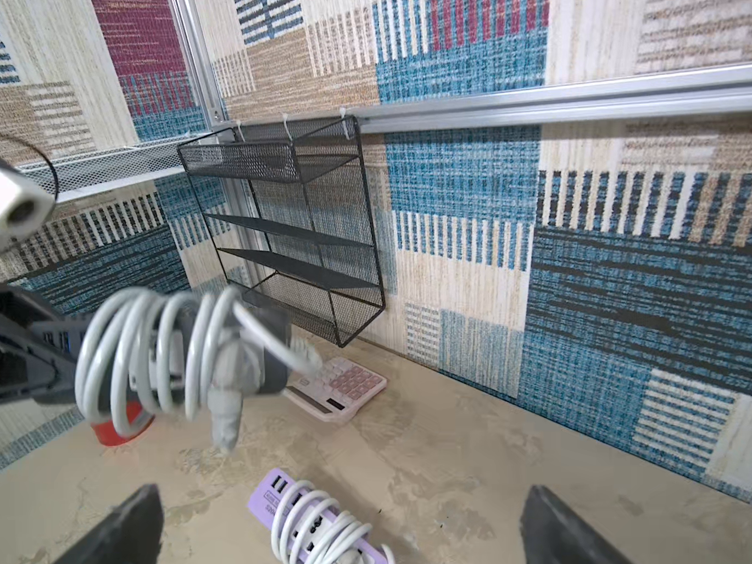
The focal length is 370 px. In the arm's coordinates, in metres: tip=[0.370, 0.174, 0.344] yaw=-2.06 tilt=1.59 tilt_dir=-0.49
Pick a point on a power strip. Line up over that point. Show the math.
Power strip: pixel (267, 497)
Spot straight below the gripper: below the image
Offset right in the image ≈ -0.124 m
Offset up in the image ≈ 0.214 m
Image right, in the arm's axes = (cos(yaw), sin(yaw)) = (cos(-2.06), sin(-2.06)) = (-0.470, -0.883)
Image up, in the arm's axes = (-sin(yaw), cos(yaw)) = (0.883, -0.470)
Move = offset right × image right + offset up × image up = -0.124 × (-0.470, -0.883) + 0.214 × (0.883, -0.470) = (0.247, 0.009) m
Goal = tip + move = (0.370, 0.174) + (0.247, 0.009) = (0.617, 0.183) m
Distance to move = √(0.247² + 0.009²) = 0.247 m
Lined up to begin with (within 0.02 m)? 0.247 ≥ 0.02, so no
